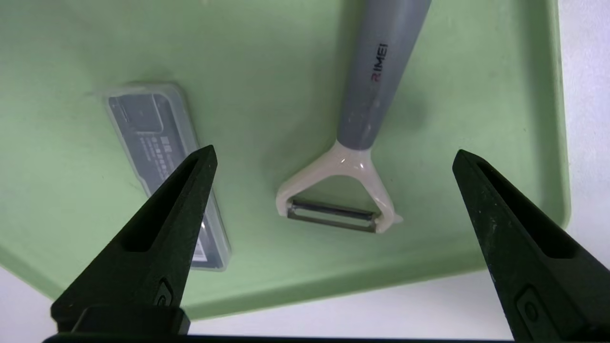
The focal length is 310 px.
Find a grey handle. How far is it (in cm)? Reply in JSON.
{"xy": [392, 20], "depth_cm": 10.2}
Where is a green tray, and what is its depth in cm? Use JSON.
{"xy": [255, 55], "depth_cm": 13.6}
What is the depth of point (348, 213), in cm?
17.9
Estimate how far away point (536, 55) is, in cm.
12.0
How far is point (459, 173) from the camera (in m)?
0.11
